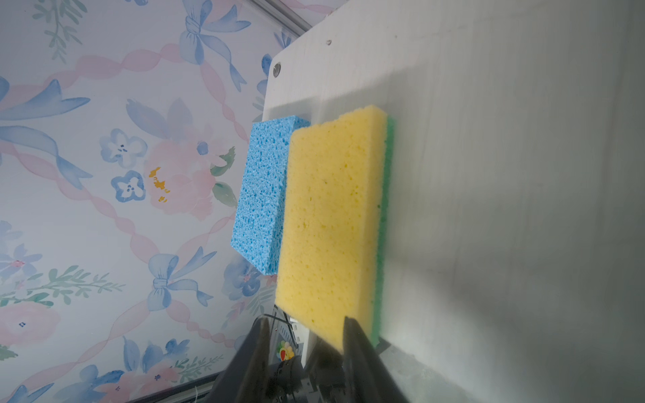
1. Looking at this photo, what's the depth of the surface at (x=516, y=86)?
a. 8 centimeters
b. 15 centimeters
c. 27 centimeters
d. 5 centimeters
a. 8 centimeters
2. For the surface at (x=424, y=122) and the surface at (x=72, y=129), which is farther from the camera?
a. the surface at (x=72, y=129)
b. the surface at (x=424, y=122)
a. the surface at (x=72, y=129)
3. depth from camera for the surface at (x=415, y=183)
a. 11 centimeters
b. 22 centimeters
a. 11 centimeters
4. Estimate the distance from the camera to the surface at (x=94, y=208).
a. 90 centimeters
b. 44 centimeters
b. 44 centimeters
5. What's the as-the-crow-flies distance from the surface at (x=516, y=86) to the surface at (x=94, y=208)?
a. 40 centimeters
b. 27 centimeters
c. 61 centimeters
c. 61 centimeters
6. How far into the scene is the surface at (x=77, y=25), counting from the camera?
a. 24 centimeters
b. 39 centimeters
b. 39 centimeters
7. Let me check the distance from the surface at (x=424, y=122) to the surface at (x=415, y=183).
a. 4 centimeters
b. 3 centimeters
b. 3 centimeters
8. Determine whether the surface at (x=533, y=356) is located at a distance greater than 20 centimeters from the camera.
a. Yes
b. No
b. No
